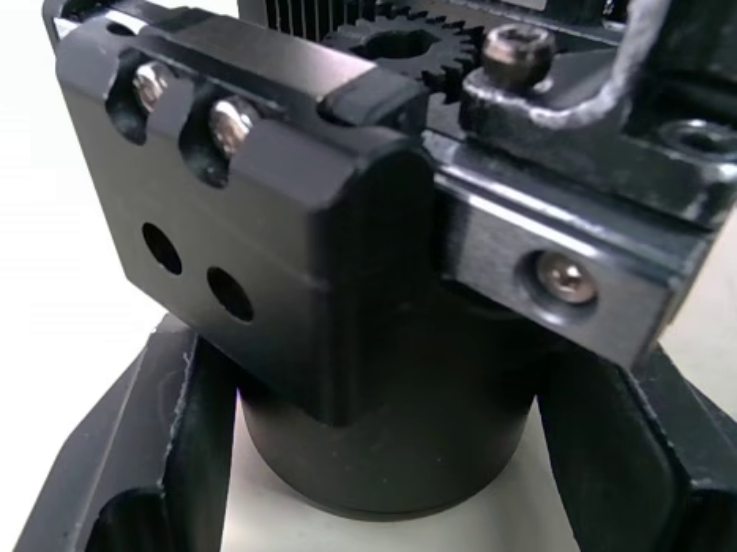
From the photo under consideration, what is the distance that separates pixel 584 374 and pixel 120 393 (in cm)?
5.3

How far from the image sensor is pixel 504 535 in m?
0.09

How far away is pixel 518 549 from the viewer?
9.0 centimetres

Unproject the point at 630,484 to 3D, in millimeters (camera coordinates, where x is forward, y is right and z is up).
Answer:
(66, 27, -22)

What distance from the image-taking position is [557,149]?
0.168 ft

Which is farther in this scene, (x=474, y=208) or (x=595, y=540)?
(x=595, y=540)

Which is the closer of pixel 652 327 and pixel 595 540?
pixel 652 327

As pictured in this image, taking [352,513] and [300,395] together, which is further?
[352,513]

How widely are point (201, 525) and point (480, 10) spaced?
6.4cm

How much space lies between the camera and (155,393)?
0.208 ft

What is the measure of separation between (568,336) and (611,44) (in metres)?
0.03

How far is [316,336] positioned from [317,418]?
12 millimetres

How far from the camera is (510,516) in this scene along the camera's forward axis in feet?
0.30

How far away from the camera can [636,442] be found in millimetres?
65

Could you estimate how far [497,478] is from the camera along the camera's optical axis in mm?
96

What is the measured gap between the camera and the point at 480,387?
0.07 meters

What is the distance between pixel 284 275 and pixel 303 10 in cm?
4.2

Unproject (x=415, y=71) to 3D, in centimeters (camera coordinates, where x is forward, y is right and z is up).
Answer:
(6.2, 0.5, 2.1)

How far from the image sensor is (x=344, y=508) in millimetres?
88

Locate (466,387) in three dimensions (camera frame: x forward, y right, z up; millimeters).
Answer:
(72, 11, -13)
